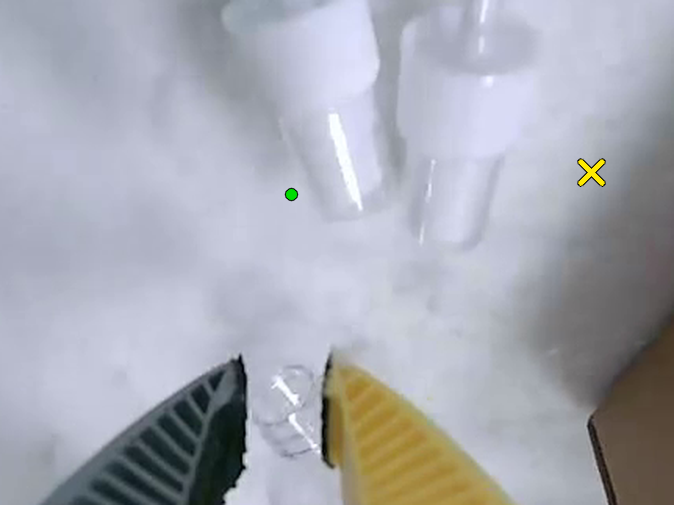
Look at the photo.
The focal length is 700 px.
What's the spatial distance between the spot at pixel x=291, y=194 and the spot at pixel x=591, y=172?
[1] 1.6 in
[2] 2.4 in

[2] 2.4 in

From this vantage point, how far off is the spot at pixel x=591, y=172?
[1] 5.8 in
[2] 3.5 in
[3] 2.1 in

[1] 5.8 in

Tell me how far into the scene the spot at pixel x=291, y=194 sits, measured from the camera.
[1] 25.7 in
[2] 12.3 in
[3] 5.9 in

[3] 5.9 in

